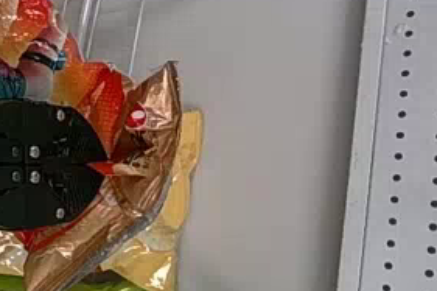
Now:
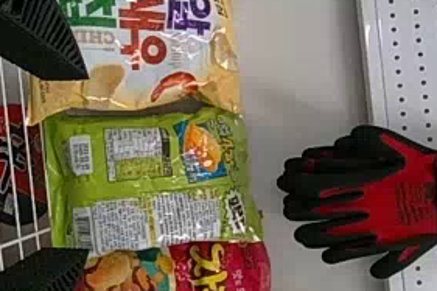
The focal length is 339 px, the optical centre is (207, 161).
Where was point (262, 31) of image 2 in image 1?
[223, 202]
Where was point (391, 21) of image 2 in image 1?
[387, 249]
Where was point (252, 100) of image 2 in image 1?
[192, 284]
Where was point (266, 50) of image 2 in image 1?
[222, 227]
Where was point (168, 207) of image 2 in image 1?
out of view
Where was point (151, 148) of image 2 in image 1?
out of view
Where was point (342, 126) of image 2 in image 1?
out of view
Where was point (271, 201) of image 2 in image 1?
out of view
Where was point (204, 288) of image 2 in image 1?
out of view
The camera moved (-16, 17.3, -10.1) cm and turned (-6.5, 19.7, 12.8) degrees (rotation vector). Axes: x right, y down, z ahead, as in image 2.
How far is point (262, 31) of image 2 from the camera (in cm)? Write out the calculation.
In image 1: (223, 202)
Lens distortion: small
With the camera's turn undone = (223, 202) rotated by (6.5, -19.7, -12.8) degrees = (109, 173)
Shift in x = 109 - 262 = -153 px
Pixels from centre = 109 - 207 = -98 px
Depth = (focal length * move right - pixels from centre * move ahead) / shift = (339 * (-16) - (-98) * (-10.1)) / (-153) = (-5424 - 989.8) / (-153) = -6413.8 / (-153) = 41.9 cm
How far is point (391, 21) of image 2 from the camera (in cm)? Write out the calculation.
In image 1: (387, 249)
Lens distortion: small
With the camera's turn undone = (387, 249) rotated by (6.5, -19.7, -12.8) degrees = (264, 177)
Shift in y = 177 - 21 = 156 px
Pixels from centre = 177 - 161 = 16 px
Depth = (focal length * move down - pixels from centre * move ahead) / shift = (339 * 17.3 - 16 * (-10.1)) / 156 = (5864.7 - (-161.6)) / 156 = 6026.3 / 156 = 38.6 cm
